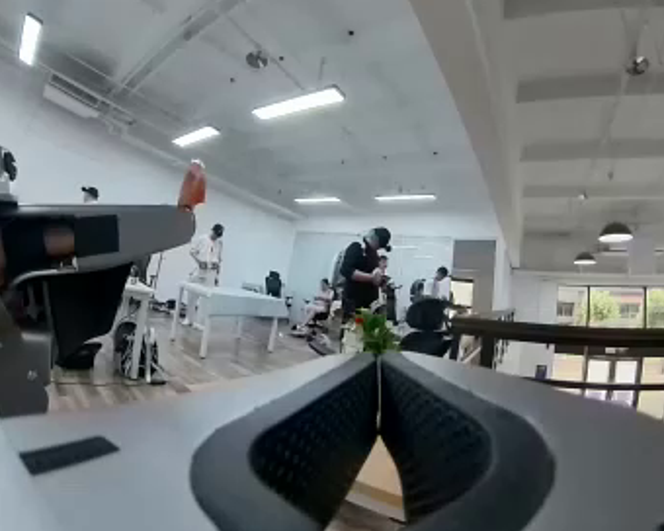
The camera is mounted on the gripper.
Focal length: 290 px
Ranking point (561, 16) and point (469, 168) by distance from the camera, which comes out farther? Tell me briefly.
Point (469, 168) is further away.
Ranking point (323, 307) and point (360, 145) by distance from the camera, which comes out farther? Tell me briefly.
Point (323, 307) is further away.
Ranking point (143, 307) and point (647, 266) by distance from the camera, which comes out farther? Tell me briefly.
Point (647, 266) is further away.
From where this photo was taken, how far away is point (584, 0)? Report lengths in m. Tell me briefly.
Maybe 1.35 m.
Estimate the real-world distance between point (143, 307) and point (323, 307). Report lengths in m. Tell me briefly.
roughly 4.63 m
